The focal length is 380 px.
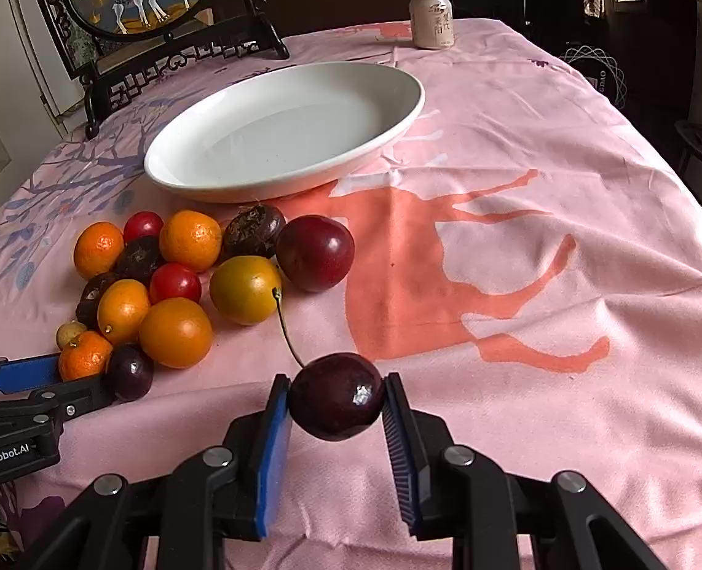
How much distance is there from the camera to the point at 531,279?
18.0 centimetres

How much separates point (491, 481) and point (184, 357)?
0.148 m

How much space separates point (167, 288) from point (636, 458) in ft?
0.797

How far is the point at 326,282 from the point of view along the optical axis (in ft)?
0.618

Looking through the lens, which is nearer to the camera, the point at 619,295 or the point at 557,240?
the point at 619,295

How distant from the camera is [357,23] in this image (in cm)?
105.9

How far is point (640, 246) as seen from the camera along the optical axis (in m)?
0.170

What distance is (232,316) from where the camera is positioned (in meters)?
0.182

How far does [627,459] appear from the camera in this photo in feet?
0.363

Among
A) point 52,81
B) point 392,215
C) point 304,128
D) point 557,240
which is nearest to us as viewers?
point 557,240

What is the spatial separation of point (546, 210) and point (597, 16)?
2.572 m

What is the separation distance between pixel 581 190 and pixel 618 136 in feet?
0.342

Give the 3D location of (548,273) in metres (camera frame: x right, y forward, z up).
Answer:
(0.103, 0.179, 0.006)

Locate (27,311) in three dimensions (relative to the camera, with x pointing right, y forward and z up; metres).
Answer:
(-0.277, 0.236, -0.022)

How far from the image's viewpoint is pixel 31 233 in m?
0.330

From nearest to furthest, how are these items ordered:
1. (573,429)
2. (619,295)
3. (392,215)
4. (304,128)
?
1. (573,429)
2. (619,295)
3. (392,215)
4. (304,128)

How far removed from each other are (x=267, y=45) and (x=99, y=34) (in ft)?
1.062

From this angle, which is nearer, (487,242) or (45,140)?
(487,242)

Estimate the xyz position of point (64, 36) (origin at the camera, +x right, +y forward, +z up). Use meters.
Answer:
(-0.512, 0.419, 0.455)

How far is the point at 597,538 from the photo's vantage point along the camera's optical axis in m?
0.048

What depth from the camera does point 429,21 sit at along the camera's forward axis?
450 millimetres

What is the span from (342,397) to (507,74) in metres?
0.428

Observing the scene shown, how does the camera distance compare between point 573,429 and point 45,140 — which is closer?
point 573,429
